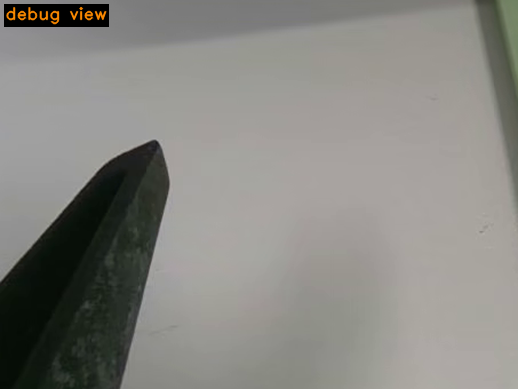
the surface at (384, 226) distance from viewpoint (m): 0.287
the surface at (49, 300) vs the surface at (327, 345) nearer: surface at (49, 300)
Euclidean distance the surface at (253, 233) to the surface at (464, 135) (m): 0.095
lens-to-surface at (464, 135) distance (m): 0.295
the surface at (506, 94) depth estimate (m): 0.300
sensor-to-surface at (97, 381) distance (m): 0.096
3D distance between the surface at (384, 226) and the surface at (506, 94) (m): 0.079
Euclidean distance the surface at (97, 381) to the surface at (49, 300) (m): 0.013
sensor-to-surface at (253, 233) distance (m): 0.296
